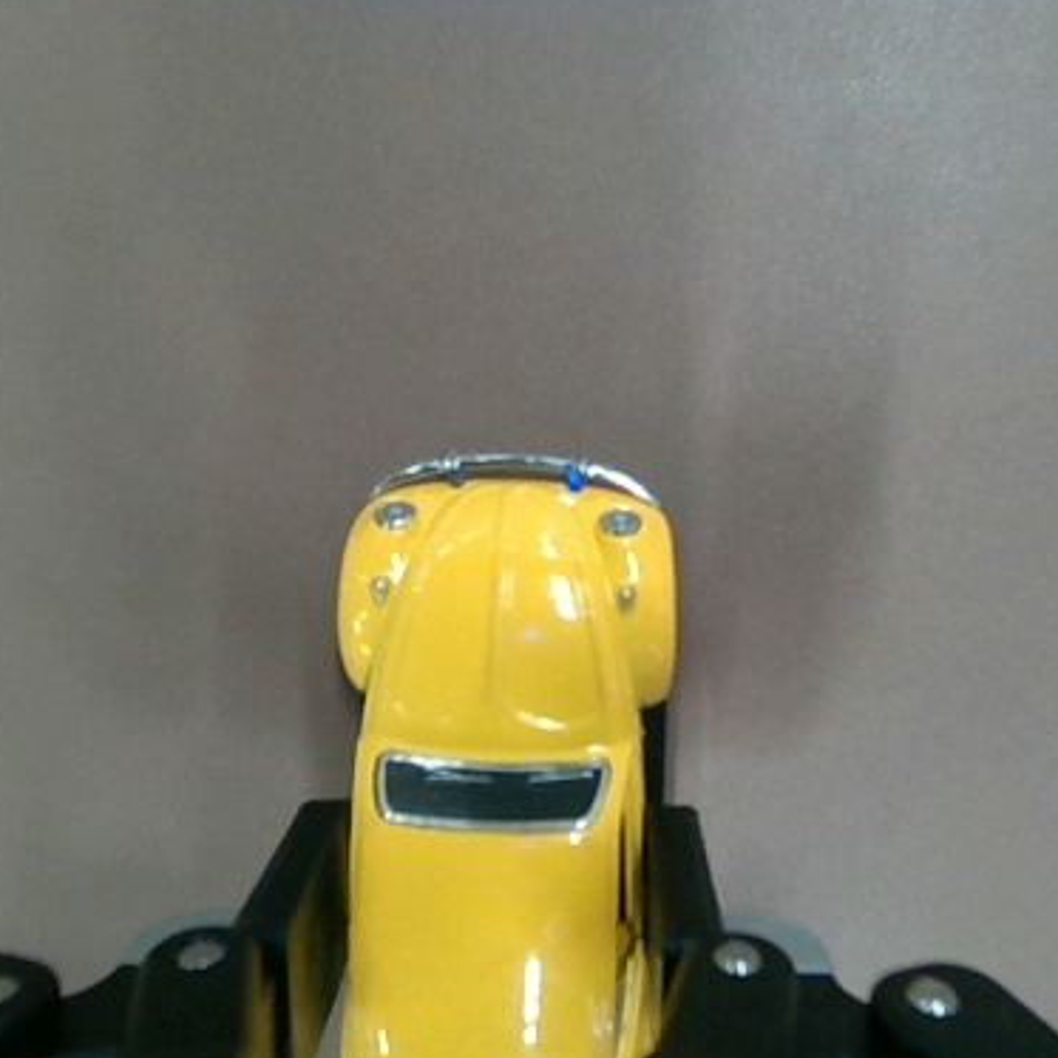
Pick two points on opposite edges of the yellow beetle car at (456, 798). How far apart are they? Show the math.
True span: about 3.6 cm
Endpoints: (353, 798), (645, 798)
Span in the image = 645 - 353 = 292 px
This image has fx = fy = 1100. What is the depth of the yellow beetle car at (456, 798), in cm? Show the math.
Distance from the camera = focal length * true span / span in the image = 1100 * 3.6 / 292 = 13.6 cm
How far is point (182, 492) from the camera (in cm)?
17.1
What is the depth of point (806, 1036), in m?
0.109
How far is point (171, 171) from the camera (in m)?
0.168
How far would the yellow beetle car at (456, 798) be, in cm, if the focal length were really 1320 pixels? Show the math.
Distance from the camera = focal length * true span / span in the image = 1320 * 3.6 / 292 = 16.3 cm
